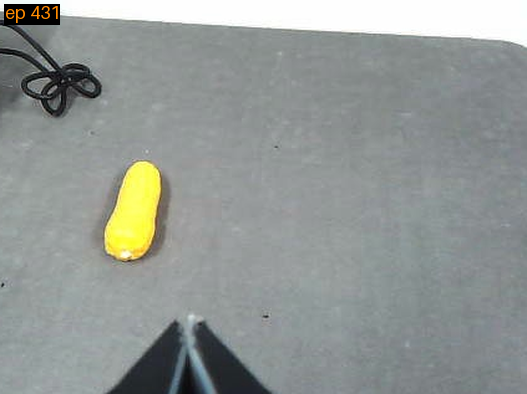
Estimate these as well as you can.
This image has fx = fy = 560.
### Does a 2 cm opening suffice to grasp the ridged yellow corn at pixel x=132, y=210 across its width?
No

